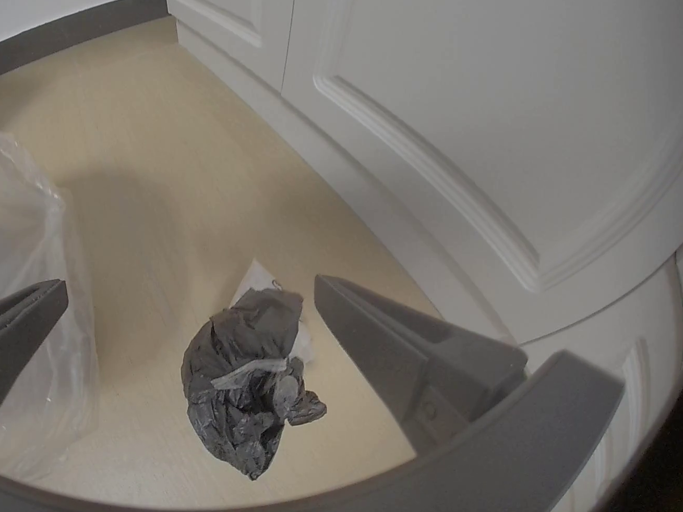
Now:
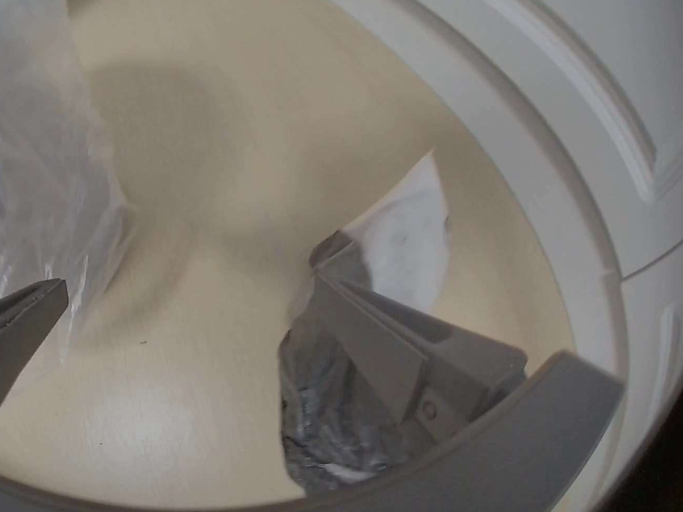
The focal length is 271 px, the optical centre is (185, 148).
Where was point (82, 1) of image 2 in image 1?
[20, 99]
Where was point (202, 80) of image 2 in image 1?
[124, 199]
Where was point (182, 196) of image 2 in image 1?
[110, 311]
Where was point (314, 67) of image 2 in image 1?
[221, 179]
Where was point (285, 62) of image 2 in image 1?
[196, 176]
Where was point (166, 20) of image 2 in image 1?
[94, 129]
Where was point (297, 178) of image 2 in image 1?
[202, 290]
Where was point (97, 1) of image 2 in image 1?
[34, 100]
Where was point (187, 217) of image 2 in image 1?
[115, 329]
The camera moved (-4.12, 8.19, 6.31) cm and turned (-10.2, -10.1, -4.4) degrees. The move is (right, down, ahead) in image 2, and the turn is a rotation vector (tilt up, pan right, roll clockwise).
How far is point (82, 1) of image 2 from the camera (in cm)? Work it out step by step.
Same point in image 1: (20, 99)
Lens distortion: too large to triangulate
Depth ≈ 54.5 cm
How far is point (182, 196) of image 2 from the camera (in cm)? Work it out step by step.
Same point in image 1: (110, 311)
Lens distortion: too large to triangulate
Depth ≈ 24.5 cm
